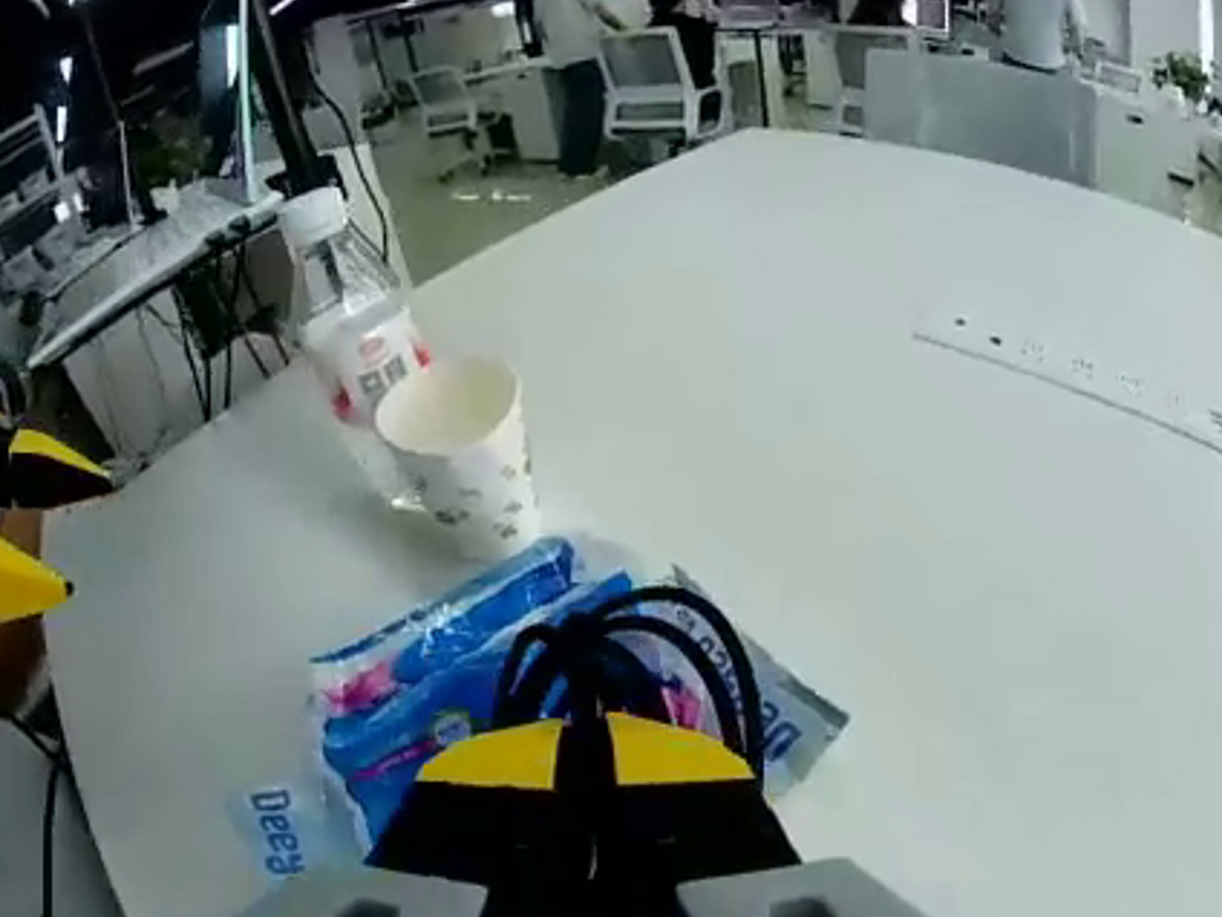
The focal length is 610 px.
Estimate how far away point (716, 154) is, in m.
0.834
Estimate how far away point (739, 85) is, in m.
3.151
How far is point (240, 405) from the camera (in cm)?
48.3
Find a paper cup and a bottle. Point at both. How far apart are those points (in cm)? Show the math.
Paper cup: at (453, 422), depth ~ 28.0 cm
Bottle: at (350, 318), depth ~ 26.3 cm
Difference in the image plane ~ 6.7 cm
Depth difference = 28.0 - 26.3 = 1.7 cm
Distance = sqrt(difference in the image plane**2 + depth difference**2) = sqrt(6.7**2 + 1.7**2) = 6.9 cm
